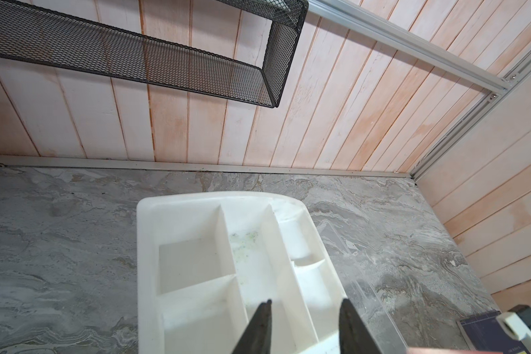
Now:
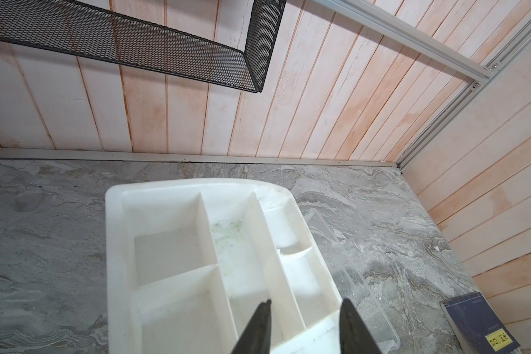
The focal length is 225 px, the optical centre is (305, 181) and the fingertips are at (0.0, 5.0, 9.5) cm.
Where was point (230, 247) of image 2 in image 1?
[246, 257]
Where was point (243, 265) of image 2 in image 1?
[258, 274]
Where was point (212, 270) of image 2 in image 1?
[231, 280]
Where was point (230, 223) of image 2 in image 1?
[246, 233]
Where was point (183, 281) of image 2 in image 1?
[204, 290]
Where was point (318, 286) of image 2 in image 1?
[330, 299]
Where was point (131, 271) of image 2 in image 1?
[157, 279]
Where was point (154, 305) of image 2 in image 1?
[176, 311]
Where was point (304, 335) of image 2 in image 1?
[317, 348]
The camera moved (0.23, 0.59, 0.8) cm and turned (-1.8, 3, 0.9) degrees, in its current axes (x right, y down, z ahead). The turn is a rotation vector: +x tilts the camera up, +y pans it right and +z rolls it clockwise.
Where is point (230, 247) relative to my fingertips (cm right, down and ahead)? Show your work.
In image 1: (246, 257)
Lens distortion: small
Without the rotation = (246, 257) rotated by (1.8, -3, -0.9) degrees = (235, 251)
Disparity in x = 235 - 230 = 5 px, too small to triangulate
Estimated depth ≈ 22.2 cm
Right of the camera ≈ -7.3 cm
Down from the camera ≈ 6.1 cm
From the fingertips = (right, down, depth) - fingertips = (-7.3, 6.1, 22.2) - (0.0, 5.0, 9.5) = (-7.3, 1.1, 12.7) cm
If I closed now, would that point be between the fingertips? no
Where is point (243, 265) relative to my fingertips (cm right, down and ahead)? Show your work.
In image 1: (258, 274)
Lens distortion: small
Without the rotation = (258, 274) rotated by (1.8, -3, -0.9) degrees = (248, 268)
Disparity in x = 248 - 243 = 5 px, too small to triangulate
Estimated depth ≈ 21.7 cm
Right of the camera ≈ -5.9 cm
Down from the camera ≈ 7.5 cm
From the fingertips = (right, down, depth) - fingertips = (-5.9, 7.5, 21.7) - (0.0, 5.0, 9.5) = (-5.9, 2.5, 12.2) cm
If I closed now, would that point be between the fingertips? no
